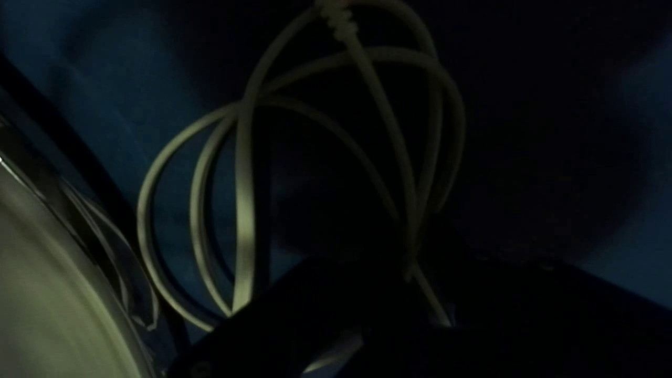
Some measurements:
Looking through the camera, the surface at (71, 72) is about 5.5in away.
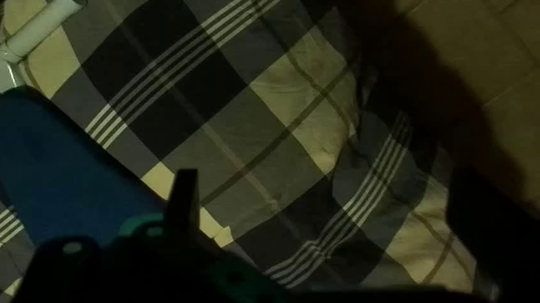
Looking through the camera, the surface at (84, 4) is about 20.9in away.
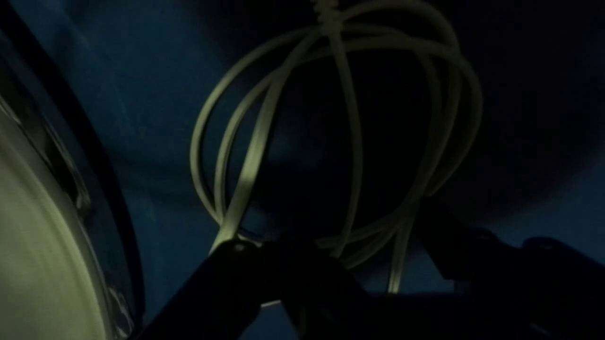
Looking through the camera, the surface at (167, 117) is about 6.2in away.
